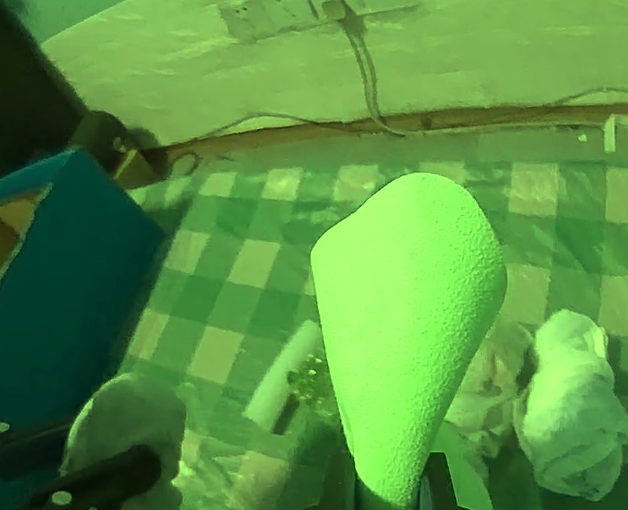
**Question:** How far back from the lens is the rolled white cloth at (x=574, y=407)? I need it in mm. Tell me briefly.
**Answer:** Maybe 195 mm.

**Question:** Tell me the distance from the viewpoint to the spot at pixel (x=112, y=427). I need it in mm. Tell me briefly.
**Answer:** Estimated at 181 mm.

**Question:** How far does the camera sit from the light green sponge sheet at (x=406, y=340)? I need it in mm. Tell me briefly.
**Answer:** Roughly 104 mm.

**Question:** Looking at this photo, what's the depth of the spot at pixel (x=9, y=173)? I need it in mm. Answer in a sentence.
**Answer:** It's about 1020 mm away.

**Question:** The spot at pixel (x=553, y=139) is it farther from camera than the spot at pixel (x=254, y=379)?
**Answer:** yes

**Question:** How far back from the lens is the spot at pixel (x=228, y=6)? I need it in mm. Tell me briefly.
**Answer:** 867 mm or so.

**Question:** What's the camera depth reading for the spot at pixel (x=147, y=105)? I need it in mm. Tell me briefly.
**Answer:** 1141 mm from the camera.

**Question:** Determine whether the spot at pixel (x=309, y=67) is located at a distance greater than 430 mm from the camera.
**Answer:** yes

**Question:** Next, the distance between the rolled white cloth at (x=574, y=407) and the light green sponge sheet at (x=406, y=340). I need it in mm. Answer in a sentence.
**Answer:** My estimate is 134 mm.

